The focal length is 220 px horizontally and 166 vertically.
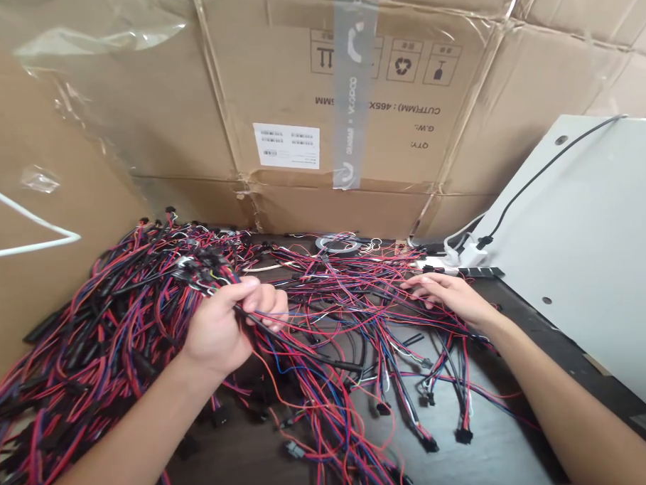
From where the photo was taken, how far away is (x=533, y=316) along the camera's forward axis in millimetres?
340

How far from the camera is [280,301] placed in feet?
0.800

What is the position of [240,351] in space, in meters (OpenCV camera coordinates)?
(-0.076, 0.138, 0.225)

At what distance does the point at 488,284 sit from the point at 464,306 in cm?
19.3

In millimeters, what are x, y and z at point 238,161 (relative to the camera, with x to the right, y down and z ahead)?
(-140, -186, 407)

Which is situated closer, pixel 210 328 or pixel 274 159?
pixel 210 328

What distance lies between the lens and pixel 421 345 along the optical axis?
306 mm

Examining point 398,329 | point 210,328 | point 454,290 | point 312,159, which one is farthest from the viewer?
point 312,159

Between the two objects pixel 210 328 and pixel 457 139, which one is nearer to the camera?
pixel 210 328

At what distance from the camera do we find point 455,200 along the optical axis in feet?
1.397

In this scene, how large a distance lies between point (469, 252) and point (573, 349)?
23.8 cm

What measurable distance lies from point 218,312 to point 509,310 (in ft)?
1.489

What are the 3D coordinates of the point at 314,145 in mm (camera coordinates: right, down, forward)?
(-11, -209, 366)

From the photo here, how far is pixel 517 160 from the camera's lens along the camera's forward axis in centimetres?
36.6

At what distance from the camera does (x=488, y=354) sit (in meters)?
0.295

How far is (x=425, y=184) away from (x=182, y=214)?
0.521 m

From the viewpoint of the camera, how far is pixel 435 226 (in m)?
0.481

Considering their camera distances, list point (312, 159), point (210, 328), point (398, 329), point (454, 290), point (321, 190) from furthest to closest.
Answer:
point (321, 190) → point (312, 159) → point (398, 329) → point (454, 290) → point (210, 328)

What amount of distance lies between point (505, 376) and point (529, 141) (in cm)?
49.1

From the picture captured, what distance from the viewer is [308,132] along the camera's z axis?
1.155ft

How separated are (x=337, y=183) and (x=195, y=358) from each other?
36.7 cm

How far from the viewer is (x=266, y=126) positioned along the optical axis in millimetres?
355
